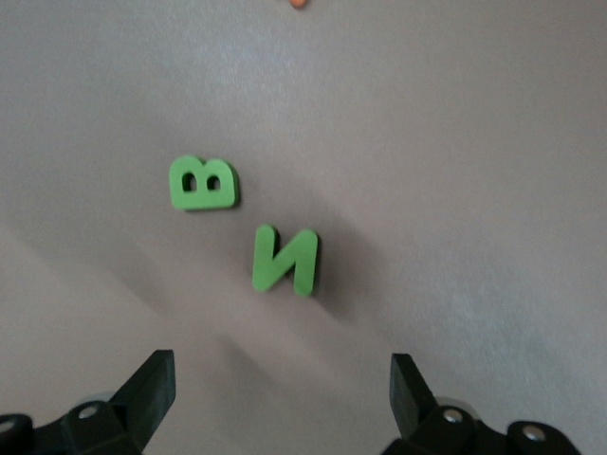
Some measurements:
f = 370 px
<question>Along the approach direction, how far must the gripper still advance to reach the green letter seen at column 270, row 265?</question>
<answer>1.6 cm.</answer>
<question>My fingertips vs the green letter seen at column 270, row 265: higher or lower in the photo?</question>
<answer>Lower.</answer>
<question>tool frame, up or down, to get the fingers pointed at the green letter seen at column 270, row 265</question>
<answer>Up.</answer>
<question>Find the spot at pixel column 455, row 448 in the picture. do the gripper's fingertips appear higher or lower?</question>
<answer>Higher.</answer>
